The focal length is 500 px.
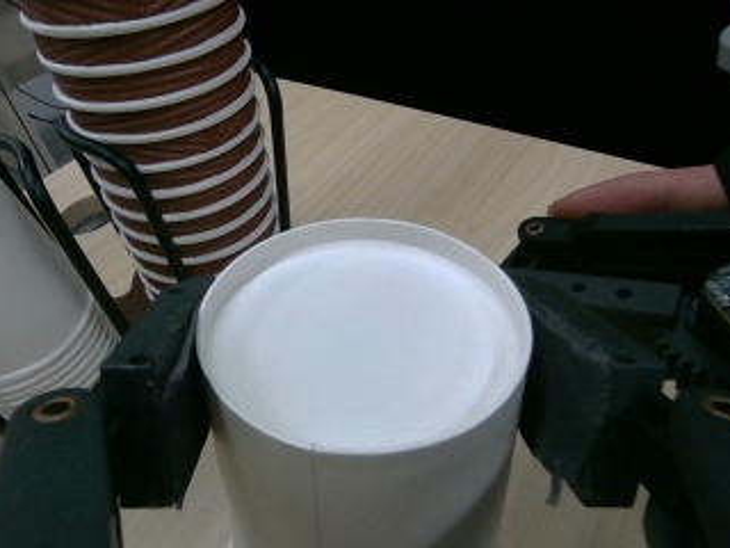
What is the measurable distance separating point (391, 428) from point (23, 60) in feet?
5.459

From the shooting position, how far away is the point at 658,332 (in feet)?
0.414

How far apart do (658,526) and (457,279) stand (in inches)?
1.78

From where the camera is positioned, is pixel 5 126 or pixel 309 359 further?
pixel 5 126

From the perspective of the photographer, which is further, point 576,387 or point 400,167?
point 400,167

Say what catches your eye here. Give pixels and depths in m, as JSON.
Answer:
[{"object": "upside-down white cup", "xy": [363, 343], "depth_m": 0.081}]

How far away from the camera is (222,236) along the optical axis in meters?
0.239

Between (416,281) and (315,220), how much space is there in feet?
0.871

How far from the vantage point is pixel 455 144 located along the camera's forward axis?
407 millimetres

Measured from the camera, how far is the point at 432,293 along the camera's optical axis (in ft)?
0.293

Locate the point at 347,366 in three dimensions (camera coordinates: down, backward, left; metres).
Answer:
(0.014, -0.077, 0.003)

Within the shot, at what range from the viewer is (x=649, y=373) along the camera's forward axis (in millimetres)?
68

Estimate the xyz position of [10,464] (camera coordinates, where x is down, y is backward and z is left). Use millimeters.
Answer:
(21, -51, 40)

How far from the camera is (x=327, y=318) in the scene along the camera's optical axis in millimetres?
85

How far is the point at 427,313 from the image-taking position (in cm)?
8.6

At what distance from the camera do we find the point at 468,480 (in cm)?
7.3

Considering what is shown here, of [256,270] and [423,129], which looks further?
[423,129]

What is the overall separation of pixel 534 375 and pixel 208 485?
189 mm
